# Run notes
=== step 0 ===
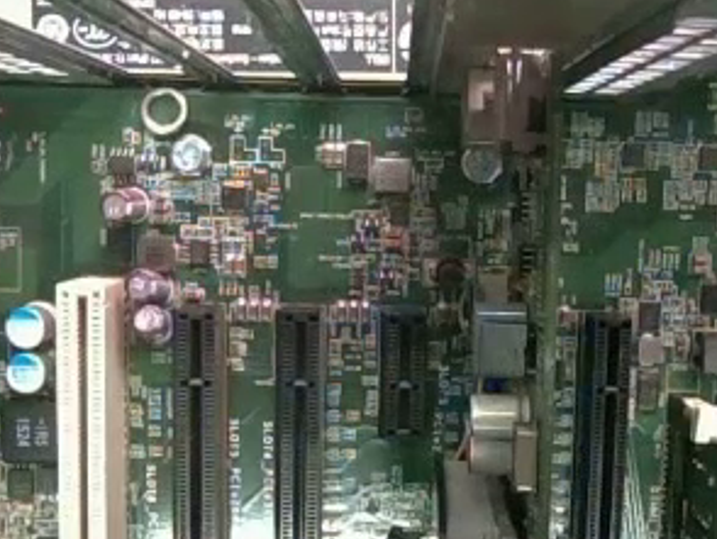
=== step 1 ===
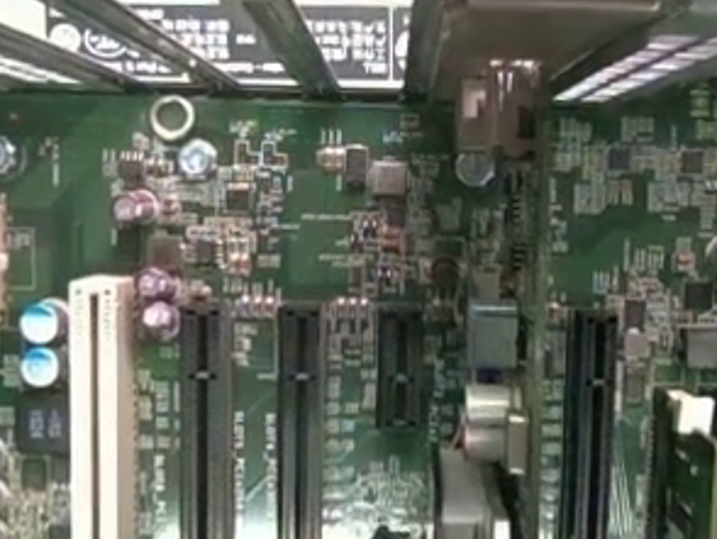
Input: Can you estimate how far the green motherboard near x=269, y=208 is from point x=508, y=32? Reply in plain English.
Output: Around 9.8 cm.
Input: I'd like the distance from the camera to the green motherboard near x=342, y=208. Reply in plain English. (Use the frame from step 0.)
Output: Around 19.5 cm.
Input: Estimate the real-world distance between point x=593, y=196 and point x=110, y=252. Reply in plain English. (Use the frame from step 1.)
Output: It comes to 10.3 cm.
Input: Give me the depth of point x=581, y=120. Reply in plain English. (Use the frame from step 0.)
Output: Somewhere near 19.2 cm.
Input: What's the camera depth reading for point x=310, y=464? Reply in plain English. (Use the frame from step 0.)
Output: I'd estimate 19.9 cm.
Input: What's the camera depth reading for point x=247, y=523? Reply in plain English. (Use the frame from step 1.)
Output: 21.0 cm.
